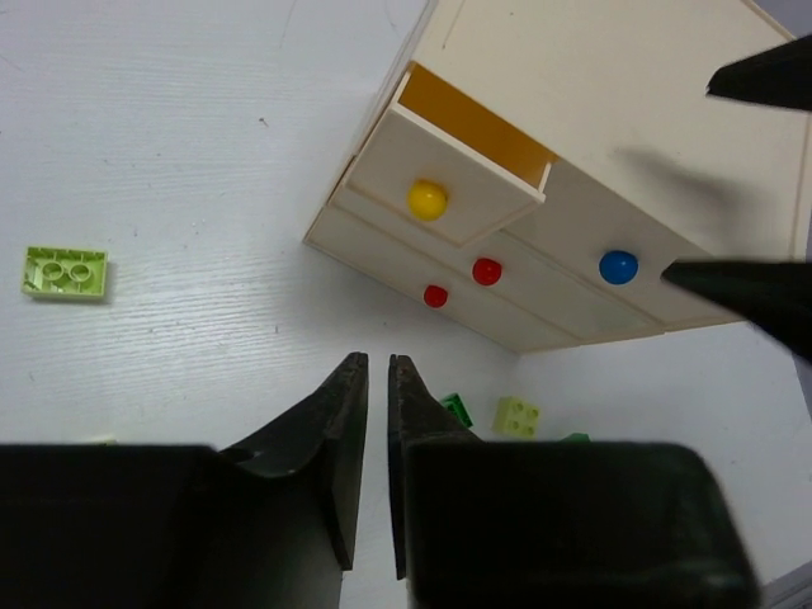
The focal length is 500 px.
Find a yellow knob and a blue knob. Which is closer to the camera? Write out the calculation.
Yellow knob: pixel (426, 197), depth ≈ 22.6 cm
Blue knob: pixel (618, 267), depth ≈ 26.2 cm
Compare the depths: 22.6 < 26.2
Closer to the camera: yellow knob
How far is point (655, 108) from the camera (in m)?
0.242
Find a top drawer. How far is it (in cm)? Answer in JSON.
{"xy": [435, 138], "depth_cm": 19.7}
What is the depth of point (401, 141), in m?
0.206
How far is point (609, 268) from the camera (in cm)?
26.5
